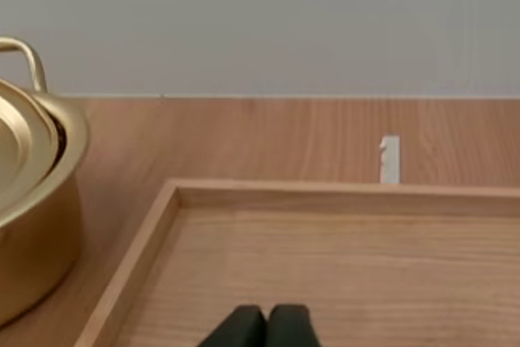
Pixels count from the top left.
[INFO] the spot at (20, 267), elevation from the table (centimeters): 3
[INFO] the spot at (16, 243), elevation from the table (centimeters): 5
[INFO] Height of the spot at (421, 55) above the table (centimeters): 4
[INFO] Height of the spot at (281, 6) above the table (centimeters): 7
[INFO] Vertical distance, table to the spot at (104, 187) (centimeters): 0
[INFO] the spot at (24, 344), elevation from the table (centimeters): 0
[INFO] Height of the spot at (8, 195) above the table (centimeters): 7
